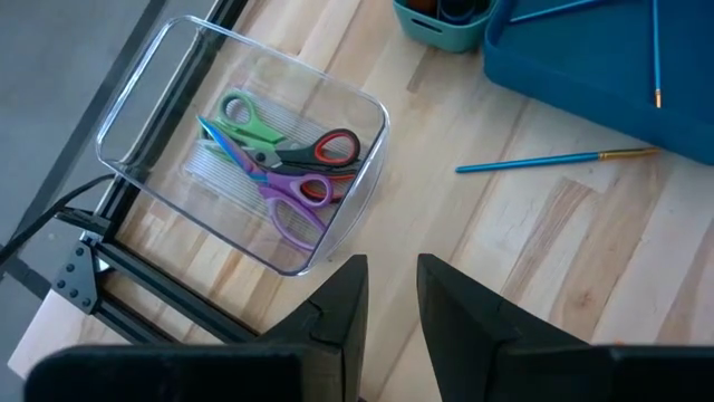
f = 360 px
Now find how far pixel (x=649, y=27) is from pixel (x=239, y=19).
A) 444 mm
B) 213 mm
=> A) 444 mm
Now find how far pixel (x=151, y=206) is from pixel (x=261, y=231).
A) 83 mm
B) 47 mm
C) 145 mm
=> C) 145 mm
Now find how far pixel (x=510, y=79) is from pixel (x=471, y=139).
A) 66 mm
B) 30 mm
=> A) 66 mm
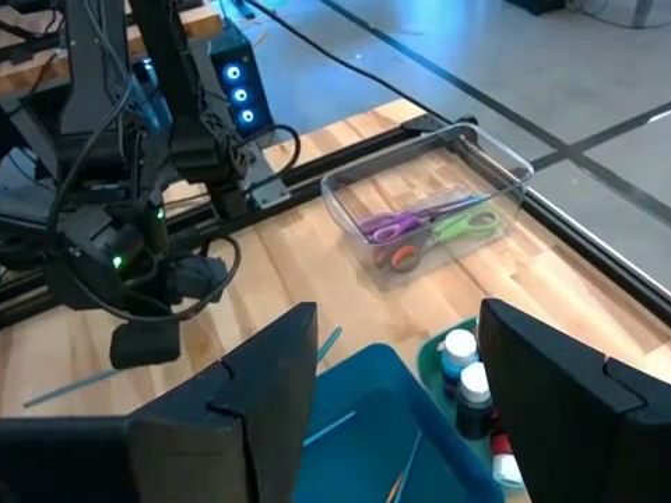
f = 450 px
Now find how far pixel (x=285, y=426) is from pixel (x=234, y=52).
A) 20885 mm
B) 10127 mm
C) 4910 mm
D) 2381 mm
=> D) 2381 mm
Now find how far pixel (x=63, y=280) is from pixel (x=311, y=273).
A) 211 mm
B) 146 mm
C) 101 mm
D) 305 mm
=> D) 305 mm
Now find how far pixel (x=555, y=24) is from pixel (x=587, y=148).
A) 857 mm
B) 1511 mm
C) 4706 mm
D) 2667 mm
=> B) 1511 mm
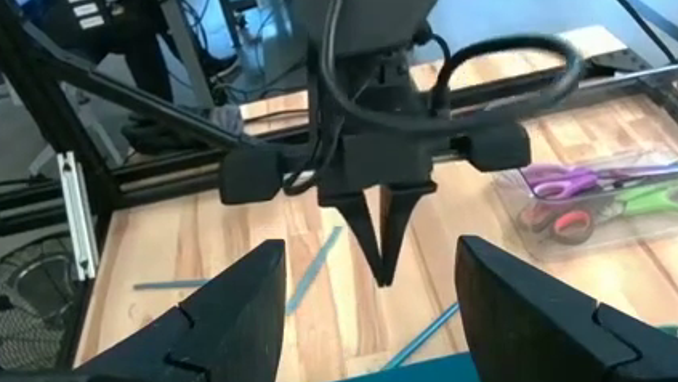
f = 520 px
Now find how far pixel (x=518, y=56) is from pixel (x=366, y=21).
A) 655 mm
B) 1137 mm
=> A) 655 mm
Now find how far pixel (x=157, y=140) is from pixel (x=274, y=18).
A) 2168 mm
B) 1021 mm
C) 4607 mm
D) 9787 mm
=> A) 2168 mm
Now find how far pixel (x=504, y=260) is from pixel (x=526, y=243).
A) 470 mm
B) 931 mm
=> A) 470 mm
